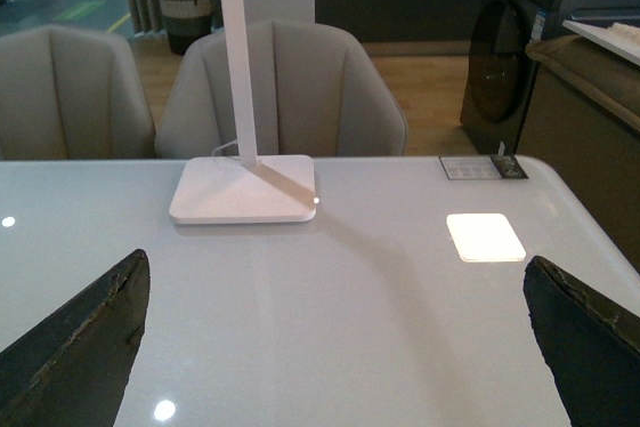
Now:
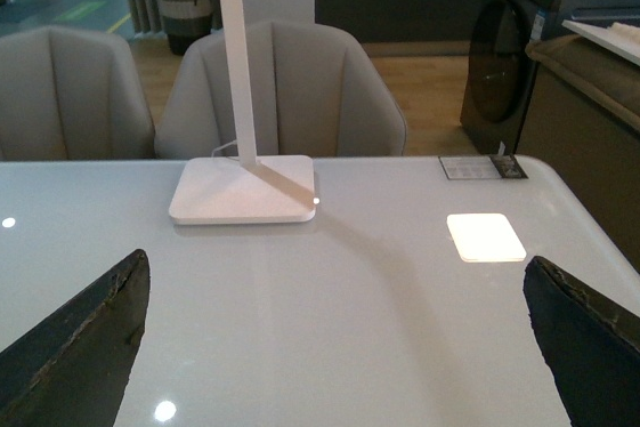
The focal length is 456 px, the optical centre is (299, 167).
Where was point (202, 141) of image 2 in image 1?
[202, 140]
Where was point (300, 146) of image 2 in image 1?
[301, 146]
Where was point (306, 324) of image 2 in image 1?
[306, 324]
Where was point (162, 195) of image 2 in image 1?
[162, 195]
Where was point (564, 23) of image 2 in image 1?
[564, 23]
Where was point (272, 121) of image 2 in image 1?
[272, 121]
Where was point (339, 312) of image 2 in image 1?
[339, 312]
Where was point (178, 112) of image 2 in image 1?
[178, 111]
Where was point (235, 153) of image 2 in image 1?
[236, 153]
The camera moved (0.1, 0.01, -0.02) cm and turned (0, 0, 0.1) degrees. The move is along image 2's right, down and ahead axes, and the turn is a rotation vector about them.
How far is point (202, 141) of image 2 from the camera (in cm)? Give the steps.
In image 1: (202, 140)
Lens distortion: small
With the camera's turn undone = (202, 140) rotated by (0, 0, -0.1) degrees = (202, 140)
Disparity in y = 140 − 141 = -1 px, too small to triangulate
Depth ≈ 94.9 cm
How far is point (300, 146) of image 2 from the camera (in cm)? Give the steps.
In image 1: (301, 146)
Lens distortion: small
With the camera's turn undone = (301, 146) rotated by (0, 0, -0.1) degrees = (301, 146)
Disparity in x = 301 − 300 = 1 px, too small to triangulate
Depth ≈ 106.3 cm
